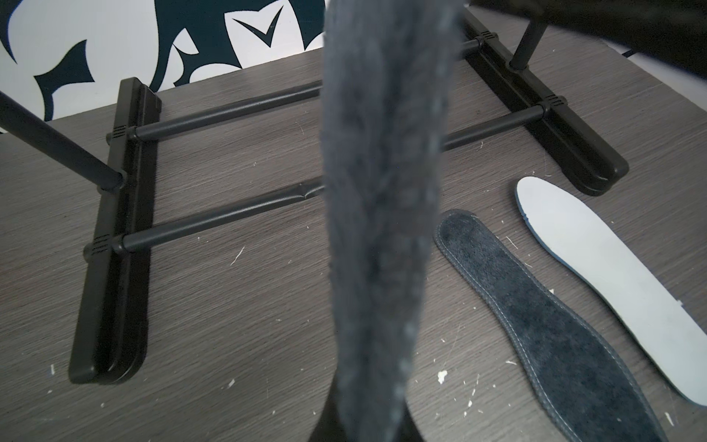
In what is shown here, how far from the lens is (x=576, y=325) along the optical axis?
0.758 feet

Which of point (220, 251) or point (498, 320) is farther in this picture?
point (220, 251)

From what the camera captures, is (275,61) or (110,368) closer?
(110,368)

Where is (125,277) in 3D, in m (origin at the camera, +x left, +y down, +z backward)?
(0.236, 0.061, -0.248)

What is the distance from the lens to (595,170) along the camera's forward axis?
11.21 inches

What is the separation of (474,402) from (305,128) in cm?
36.0

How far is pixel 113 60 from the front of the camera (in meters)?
0.382

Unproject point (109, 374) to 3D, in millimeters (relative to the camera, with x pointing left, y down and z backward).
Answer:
(216, 131, -213)

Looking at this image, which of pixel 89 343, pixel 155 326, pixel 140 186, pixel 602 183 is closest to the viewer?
pixel 89 343

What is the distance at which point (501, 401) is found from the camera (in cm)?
21.2

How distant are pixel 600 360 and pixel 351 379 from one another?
274 mm

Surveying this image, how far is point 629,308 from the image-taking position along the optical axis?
0.768 feet

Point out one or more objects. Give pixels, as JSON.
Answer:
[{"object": "insole", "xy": [378, 192]}]

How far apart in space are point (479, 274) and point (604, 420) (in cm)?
13.6

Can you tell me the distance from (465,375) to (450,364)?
1.4 centimetres

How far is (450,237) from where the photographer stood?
0.906 feet

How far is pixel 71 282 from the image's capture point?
271 mm

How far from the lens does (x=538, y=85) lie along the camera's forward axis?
0.335m
